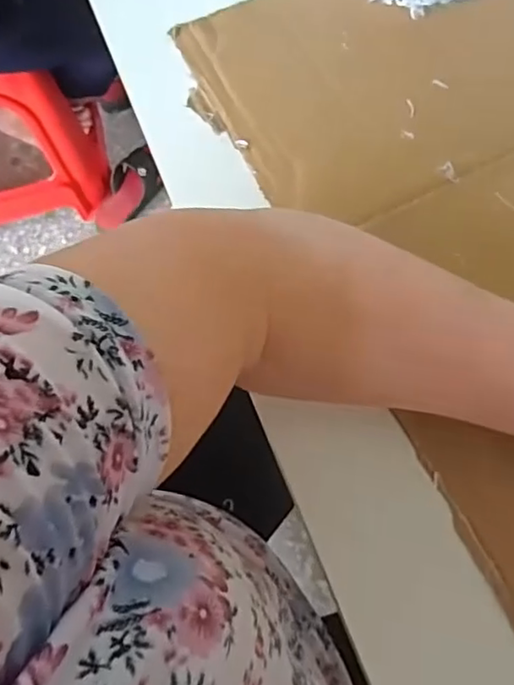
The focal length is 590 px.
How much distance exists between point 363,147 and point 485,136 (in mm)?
81

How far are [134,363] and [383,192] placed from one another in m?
0.23

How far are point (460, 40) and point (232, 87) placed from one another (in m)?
0.16

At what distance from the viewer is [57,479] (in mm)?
143

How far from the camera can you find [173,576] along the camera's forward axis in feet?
0.61

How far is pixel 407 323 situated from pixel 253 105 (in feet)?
0.65

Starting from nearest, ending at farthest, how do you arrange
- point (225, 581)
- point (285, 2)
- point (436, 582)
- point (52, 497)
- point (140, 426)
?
1. point (52, 497)
2. point (140, 426)
3. point (225, 581)
4. point (436, 582)
5. point (285, 2)

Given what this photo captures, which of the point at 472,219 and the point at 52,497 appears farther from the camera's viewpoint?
the point at 472,219

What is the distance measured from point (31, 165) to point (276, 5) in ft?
3.59

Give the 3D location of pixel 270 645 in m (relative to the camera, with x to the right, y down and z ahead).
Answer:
(0.004, 0.095, 0.213)

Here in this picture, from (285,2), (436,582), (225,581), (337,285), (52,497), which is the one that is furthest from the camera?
(285,2)

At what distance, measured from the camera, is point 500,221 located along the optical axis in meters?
0.34

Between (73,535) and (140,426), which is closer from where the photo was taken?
(73,535)

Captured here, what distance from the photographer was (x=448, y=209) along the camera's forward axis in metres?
0.34

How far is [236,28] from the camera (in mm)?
378

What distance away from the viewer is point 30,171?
131.9 centimetres

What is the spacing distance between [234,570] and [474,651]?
170 millimetres

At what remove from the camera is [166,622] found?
0.17 meters

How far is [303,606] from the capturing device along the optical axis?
0.37 meters

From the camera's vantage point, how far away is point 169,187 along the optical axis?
353mm

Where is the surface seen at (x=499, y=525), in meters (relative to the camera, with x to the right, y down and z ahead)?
(0.114, 0.083, 0.302)

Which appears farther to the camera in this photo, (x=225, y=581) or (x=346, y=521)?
(x=346, y=521)

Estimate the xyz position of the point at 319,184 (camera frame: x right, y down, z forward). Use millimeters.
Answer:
(38, -96, 343)
